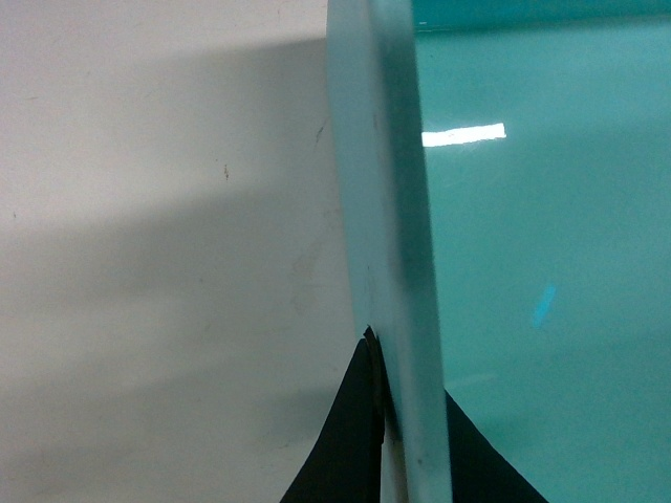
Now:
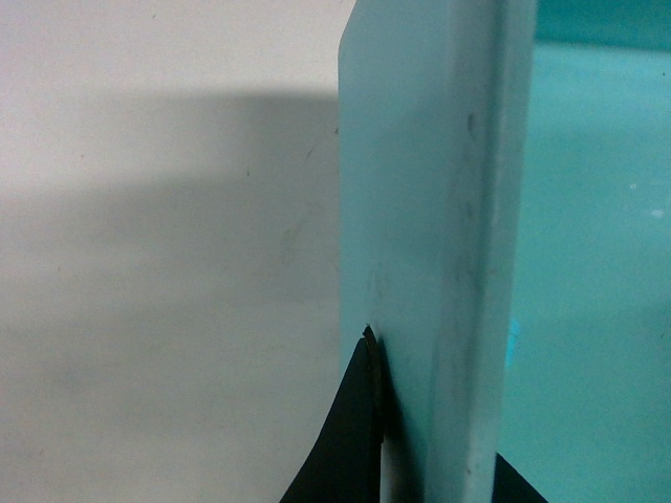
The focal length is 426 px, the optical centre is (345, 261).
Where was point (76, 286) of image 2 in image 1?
[43, 369]
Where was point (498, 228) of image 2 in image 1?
moved
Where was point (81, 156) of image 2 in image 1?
[30, 180]
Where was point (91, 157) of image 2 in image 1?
[45, 180]
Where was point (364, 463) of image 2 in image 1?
on the gripper
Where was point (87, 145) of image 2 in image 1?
[37, 162]
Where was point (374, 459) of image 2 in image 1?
on the gripper
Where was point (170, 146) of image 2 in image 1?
[154, 149]
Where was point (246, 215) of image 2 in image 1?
[276, 238]
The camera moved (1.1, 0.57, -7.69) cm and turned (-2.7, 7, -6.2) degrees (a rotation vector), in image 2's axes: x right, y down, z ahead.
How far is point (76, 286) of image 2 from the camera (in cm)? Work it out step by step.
Match in image 1: (43, 369)
Lens distortion: small
With the camera's turn undone = (43, 369) rotated by (2.7, -7, 6.2) degrees = (-50, 319)
Shift in x = -50 - 76 = -126 px
Pixels from centre = -50 - 345 = -395 px
Depth = (focal length * move right - pixels from centre * move ahead) / shift = (426 * 1.1 - (-395) * (-7.69)) / (-126) = (468.6 - 3037.55) / (-126) = -2568.95 / (-126) = 20.4 cm
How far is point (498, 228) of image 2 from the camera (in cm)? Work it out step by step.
Match in image 1: it moved, so can't triangulate
Depth ≈ 5.0 cm
